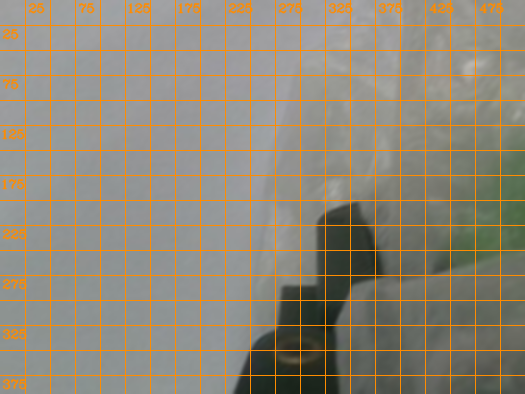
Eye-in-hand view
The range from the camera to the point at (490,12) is 0.161 m.
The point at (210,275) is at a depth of 0.149 m.
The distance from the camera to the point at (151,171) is 0.158 m.
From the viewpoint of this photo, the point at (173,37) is 0.171 m away.
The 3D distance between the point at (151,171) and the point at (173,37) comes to 0.040 m.
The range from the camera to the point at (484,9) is 0.161 m.
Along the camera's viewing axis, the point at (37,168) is 0.157 m out.
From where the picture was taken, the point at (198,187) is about 0.157 m away.
